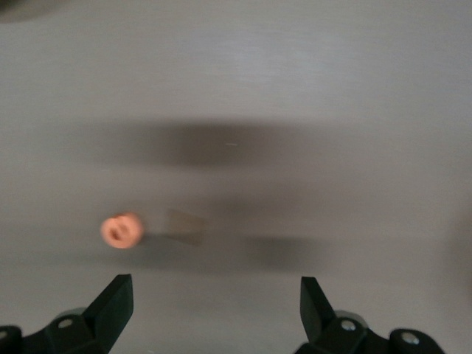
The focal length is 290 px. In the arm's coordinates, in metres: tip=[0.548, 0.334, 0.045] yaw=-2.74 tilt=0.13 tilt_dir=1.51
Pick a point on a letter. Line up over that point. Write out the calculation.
Letter: at (121, 230)
Going straight down, the gripper lands at: (226, 242)
Gap right in the picture ~ -0.076 m
Gap up in the picture ~ 0.013 m
Picture right, in the arm's axes = (cos(yaw), sin(yaw)) = (cos(-2.74), sin(-2.74)) = (-0.920, -0.391)
Picture up, in the arm's axes = (-sin(yaw), cos(yaw)) = (0.391, -0.920)
Move = gap right * picture right + gap up * picture up = -0.076 * (-0.920, -0.391) + 0.013 * (0.391, -0.920) = (0.075, 0.018) m
New position = tip + move = (0.548, 0.334) + (0.075, 0.018) = (0.623, 0.352) m
Distance to move = sqrt(0.075**2 + 0.018**2) = 0.077 m
Already lined up (within 0.02 m)? 0.077 >= 0.02, so no
